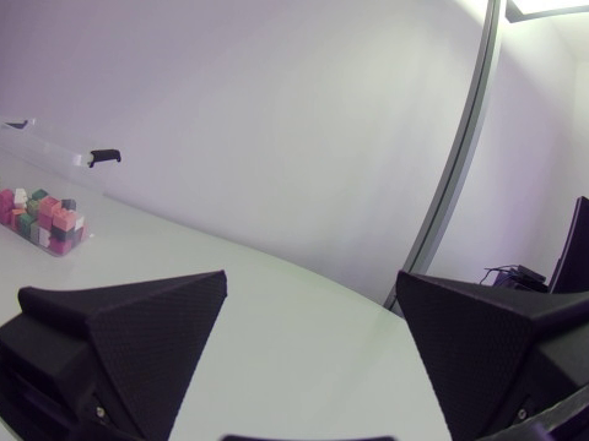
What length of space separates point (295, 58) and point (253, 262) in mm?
589

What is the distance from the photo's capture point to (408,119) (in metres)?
0.842

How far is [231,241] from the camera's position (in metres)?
0.790

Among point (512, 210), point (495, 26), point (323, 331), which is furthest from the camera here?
point (512, 210)

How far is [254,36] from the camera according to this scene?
668 mm

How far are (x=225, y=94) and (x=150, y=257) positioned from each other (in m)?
0.476

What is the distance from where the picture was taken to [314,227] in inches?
34.26

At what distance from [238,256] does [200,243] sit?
105 mm

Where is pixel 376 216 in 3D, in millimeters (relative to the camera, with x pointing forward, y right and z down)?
(910, 273, -13)

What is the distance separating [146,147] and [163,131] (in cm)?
6.8

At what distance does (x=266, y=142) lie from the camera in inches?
30.22

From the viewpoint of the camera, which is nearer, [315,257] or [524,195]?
[315,257]

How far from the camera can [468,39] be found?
31.54 inches

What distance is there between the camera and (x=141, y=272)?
440 millimetres

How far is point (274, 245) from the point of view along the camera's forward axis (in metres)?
0.857

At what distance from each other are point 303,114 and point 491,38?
26.02 inches

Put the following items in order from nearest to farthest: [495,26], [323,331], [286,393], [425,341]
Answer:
1. [425,341]
2. [286,393]
3. [323,331]
4. [495,26]

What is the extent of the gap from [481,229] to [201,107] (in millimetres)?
1208

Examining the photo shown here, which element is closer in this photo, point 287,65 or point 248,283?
point 248,283

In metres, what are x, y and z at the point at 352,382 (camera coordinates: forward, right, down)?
(0.370, 0.084, 0.251)

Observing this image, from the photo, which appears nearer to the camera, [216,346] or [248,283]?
[216,346]

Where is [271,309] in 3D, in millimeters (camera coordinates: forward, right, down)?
(519, -45, 171)

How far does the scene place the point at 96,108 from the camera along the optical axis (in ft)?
2.031
